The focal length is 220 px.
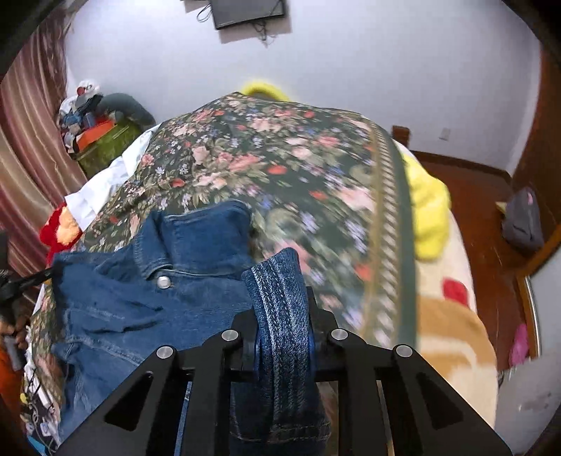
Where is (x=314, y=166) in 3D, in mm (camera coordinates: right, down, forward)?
(54, -120, 348)

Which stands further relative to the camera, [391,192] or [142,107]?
[142,107]

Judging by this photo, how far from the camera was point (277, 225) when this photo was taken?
10.68 inches

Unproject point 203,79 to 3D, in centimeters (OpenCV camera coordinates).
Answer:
(-51.2, -101.6, 105.1)

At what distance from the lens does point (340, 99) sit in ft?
3.61

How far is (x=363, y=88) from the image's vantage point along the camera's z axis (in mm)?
1008

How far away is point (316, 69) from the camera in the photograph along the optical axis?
3.175ft

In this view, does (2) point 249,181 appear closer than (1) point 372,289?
No

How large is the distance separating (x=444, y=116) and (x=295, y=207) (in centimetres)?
150.4

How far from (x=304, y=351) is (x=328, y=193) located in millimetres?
259

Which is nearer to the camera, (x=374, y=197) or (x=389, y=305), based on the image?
(x=389, y=305)

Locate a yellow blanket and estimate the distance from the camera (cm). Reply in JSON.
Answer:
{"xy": [426, 214], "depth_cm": 27.4}

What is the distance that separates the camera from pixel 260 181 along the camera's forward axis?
0.32 meters

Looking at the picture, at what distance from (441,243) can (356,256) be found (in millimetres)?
168

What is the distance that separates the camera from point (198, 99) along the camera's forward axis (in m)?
1.17

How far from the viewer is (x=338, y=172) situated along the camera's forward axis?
0.34m

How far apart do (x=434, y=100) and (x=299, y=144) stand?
128.9cm

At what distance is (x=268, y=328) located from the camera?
0.08 m

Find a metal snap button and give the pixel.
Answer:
(163, 281)
